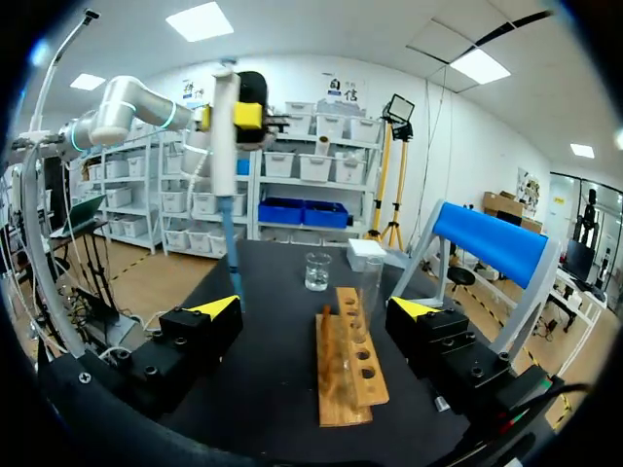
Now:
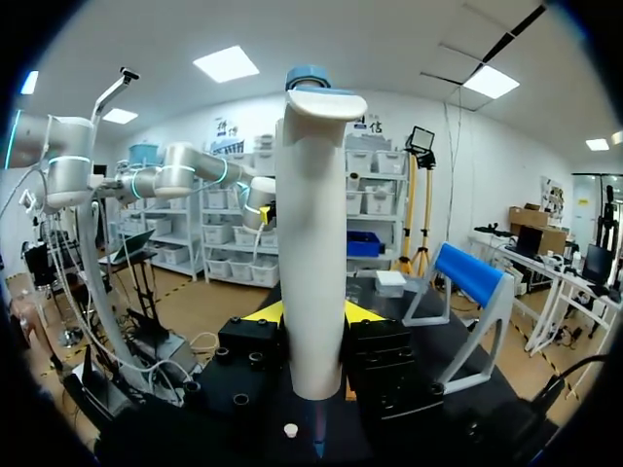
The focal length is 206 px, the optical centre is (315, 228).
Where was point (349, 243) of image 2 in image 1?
[314, 213]
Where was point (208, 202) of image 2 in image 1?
[168, 168]
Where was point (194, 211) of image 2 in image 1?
[152, 178]
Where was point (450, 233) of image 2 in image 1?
[422, 210]
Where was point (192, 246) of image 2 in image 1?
[150, 216]
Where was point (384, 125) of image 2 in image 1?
[359, 94]
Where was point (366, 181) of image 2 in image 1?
[336, 147]
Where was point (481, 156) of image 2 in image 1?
[459, 137]
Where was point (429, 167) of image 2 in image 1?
[406, 139]
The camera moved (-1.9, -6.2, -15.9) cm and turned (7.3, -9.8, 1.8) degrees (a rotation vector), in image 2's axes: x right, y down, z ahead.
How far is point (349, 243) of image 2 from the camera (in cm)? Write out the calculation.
Match in image 1: (314, 213)
Lens distortion: small
With the camera's turn undone = (314, 213) rotated by (-7.3, 9.8, -1.8) degrees = (350, 239)
Parallax in y = 239 - 243 = -4 px, too small to triangulate
Depth: about 200.4 cm
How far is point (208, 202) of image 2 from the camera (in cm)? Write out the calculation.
Match in image 1: (168, 168)
Lens distortion: too large to triangulate
Depth: about 230.1 cm
